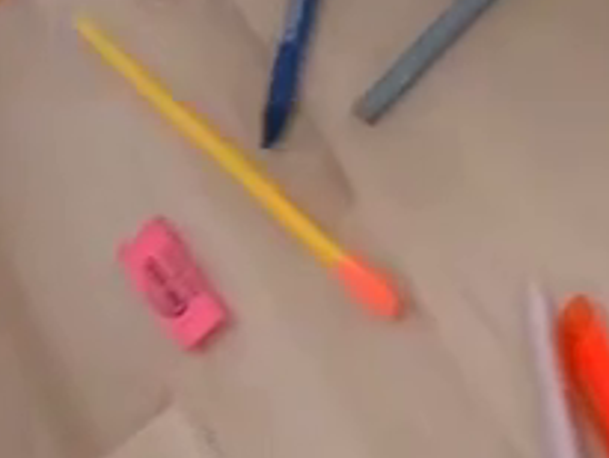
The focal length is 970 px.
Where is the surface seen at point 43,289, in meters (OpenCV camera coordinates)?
(-0.094, 0.024, 0.375)

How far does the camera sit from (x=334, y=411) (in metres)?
0.313

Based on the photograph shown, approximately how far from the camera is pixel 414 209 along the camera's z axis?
319mm

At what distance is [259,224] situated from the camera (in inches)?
13.49

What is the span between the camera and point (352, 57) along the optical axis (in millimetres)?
343

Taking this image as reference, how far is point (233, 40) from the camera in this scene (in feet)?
1.202

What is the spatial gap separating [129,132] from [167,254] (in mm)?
53

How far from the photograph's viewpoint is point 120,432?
346 millimetres

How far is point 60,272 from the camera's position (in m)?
0.373

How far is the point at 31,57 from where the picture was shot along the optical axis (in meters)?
0.404

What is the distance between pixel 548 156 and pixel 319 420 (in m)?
0.113

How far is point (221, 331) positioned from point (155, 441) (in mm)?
44

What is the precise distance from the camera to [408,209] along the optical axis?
320 millimetres

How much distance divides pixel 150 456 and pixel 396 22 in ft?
0.561

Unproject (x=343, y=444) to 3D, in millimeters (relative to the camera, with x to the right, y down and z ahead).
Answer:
(13, 70, 309)

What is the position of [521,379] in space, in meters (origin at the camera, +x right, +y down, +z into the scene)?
(0.067, 0.046, 0.290)

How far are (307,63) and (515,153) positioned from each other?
8.4 centimetres
